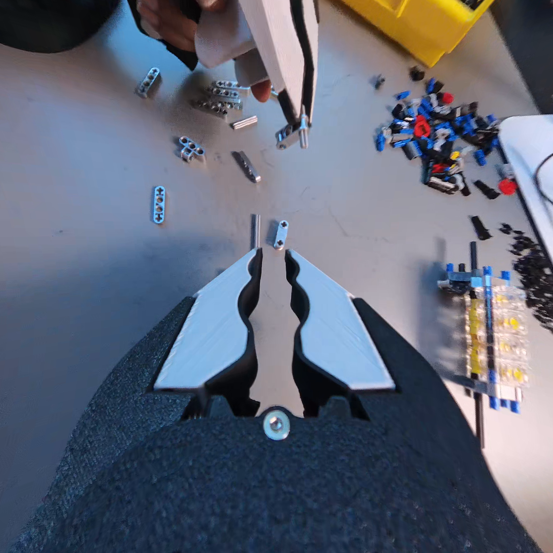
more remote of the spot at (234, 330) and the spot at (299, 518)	spot at (234, 330)
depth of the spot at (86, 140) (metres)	0.19
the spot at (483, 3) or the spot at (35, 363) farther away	spot at (483, 3)
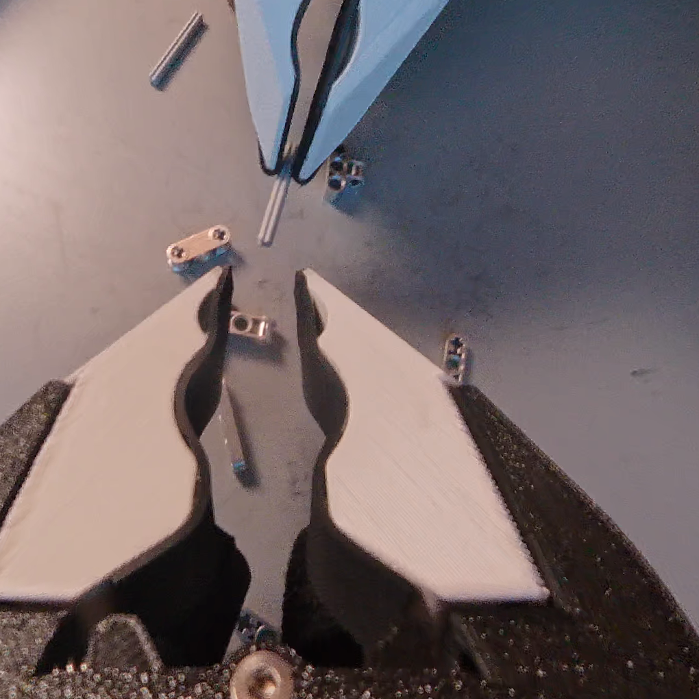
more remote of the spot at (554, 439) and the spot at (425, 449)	spot at (554, 439)
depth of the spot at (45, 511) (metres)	0.07
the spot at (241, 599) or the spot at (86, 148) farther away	spot at (86, 148)
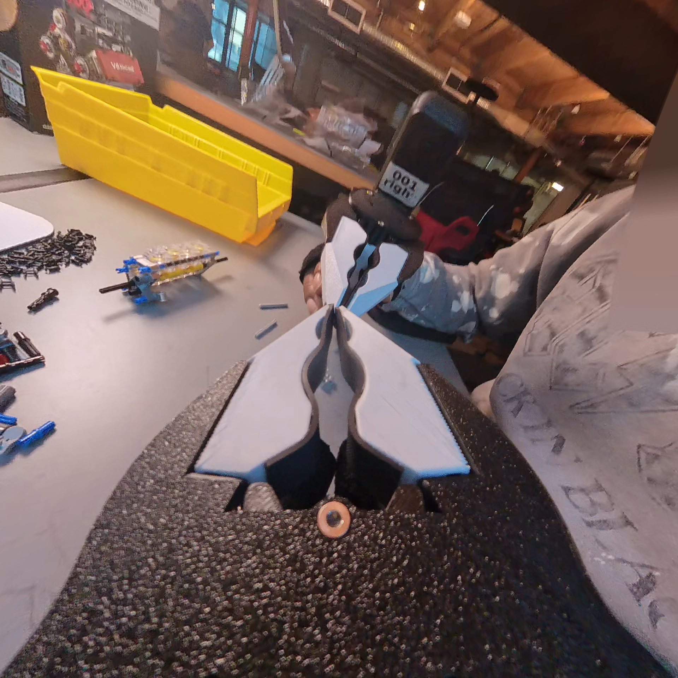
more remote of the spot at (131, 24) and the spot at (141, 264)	spot at (131, 24)
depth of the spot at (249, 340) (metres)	0.29
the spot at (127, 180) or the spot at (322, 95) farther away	spot at (322, 95)
